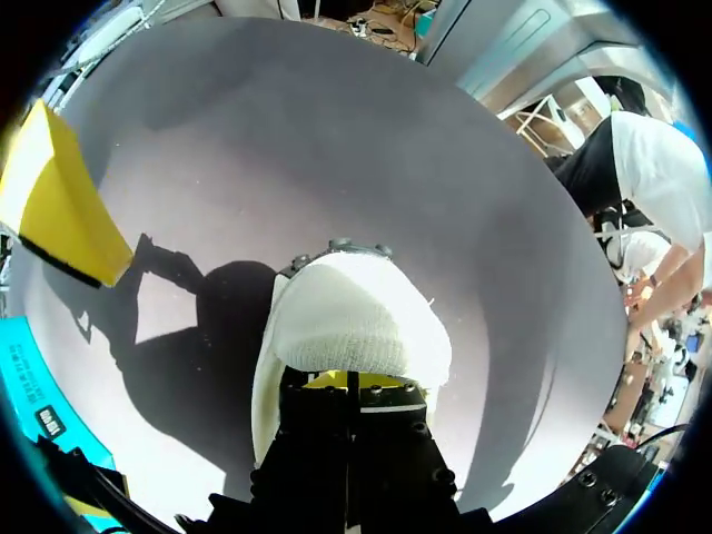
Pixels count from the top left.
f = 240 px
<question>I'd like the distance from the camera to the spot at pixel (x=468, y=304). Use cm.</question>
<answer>~18.0 cm</answer>
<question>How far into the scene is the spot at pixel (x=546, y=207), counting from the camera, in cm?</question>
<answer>~20.4 cm</answer>
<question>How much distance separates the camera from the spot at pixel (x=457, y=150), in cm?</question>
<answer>~18.4 cm</answer>
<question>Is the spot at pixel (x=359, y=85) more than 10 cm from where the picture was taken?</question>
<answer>yes</answer>
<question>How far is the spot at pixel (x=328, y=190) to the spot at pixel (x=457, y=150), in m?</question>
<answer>~0.129 m</answer>
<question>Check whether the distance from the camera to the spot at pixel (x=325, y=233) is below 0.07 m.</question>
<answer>no</answer>
